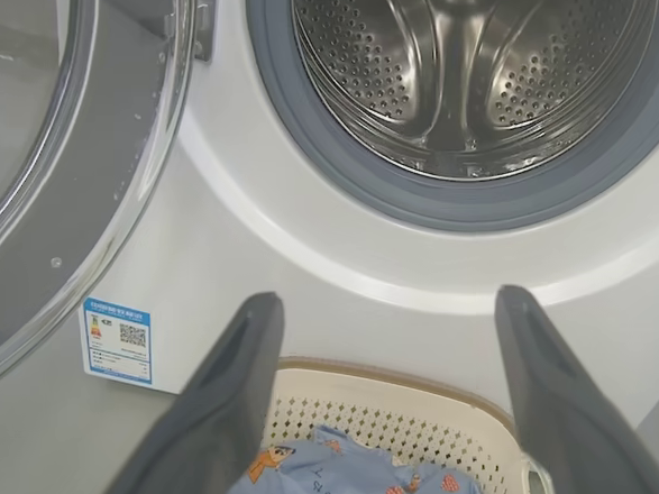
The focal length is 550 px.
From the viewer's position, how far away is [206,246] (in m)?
0.48

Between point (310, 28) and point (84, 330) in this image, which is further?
point (84, 330)

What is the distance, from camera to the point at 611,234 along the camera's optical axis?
0.43 metres

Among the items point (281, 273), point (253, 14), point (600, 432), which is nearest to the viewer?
point (600, 432)

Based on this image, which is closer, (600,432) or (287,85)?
(600,432)

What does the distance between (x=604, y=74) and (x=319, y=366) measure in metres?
0.35

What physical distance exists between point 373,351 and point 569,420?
45.4 cm

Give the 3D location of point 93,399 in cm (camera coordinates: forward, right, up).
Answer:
(60.4, -23.4, -15.2)

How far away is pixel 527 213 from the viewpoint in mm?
438

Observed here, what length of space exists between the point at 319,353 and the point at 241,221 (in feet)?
0.50

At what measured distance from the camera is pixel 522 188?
1.419 feet

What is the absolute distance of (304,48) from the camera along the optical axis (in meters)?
0.40

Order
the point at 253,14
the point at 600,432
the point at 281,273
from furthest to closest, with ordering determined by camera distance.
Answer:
the point at 281,273 → the point at 253,14 → the point at 600,432

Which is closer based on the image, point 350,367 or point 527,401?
point 527,401

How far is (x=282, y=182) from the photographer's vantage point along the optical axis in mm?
455

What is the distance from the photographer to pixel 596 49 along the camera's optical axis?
0.38 metres

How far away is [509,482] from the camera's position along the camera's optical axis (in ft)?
1.63

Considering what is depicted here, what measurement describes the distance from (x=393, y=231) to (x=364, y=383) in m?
0.16

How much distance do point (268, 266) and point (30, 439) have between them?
0.927ft

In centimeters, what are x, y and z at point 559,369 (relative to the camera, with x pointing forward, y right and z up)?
(8.7, 3.7, -2.0)

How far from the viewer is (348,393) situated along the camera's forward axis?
1.784 ft

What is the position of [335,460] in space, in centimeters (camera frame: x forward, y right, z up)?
(51.0, 0.7, -18.9)

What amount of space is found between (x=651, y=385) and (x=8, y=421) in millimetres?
606
